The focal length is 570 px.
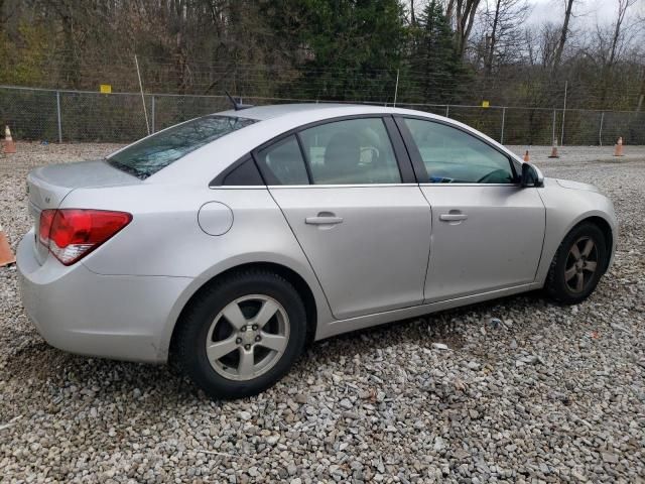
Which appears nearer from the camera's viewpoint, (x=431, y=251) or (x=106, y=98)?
(x=431, y=251)

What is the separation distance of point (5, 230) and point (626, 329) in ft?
20.5

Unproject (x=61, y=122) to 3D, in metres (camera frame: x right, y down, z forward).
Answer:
(-7.73, -3.54, 16.88)

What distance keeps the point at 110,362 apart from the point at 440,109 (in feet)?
69.6

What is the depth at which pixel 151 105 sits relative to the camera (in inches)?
700

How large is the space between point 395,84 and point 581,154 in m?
8.00

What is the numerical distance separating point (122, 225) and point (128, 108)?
1643 centimetres

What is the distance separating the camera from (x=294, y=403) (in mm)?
3008

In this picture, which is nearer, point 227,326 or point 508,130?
point 227,326

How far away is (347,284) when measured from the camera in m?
3.23

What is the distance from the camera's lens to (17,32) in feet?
59.6

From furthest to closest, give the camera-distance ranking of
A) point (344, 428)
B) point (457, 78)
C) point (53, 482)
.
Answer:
point (457, 78), point (344, 428), point (53, 482)

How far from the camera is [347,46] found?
22.6 metres

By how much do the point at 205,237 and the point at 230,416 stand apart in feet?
3.02

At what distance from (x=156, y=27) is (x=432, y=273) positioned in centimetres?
1924

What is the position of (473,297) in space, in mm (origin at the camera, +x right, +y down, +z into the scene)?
(1022, 379, 3859)

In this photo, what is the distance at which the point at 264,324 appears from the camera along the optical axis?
2947 millimetres

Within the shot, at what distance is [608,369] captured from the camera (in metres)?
3.50

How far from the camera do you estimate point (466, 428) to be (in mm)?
2861

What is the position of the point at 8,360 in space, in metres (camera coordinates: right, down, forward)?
(-1.85, 0.70, 3.35)

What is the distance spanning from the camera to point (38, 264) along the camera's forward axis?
2840 millimetres

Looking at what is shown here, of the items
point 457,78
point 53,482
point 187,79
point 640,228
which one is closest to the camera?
point 53,482
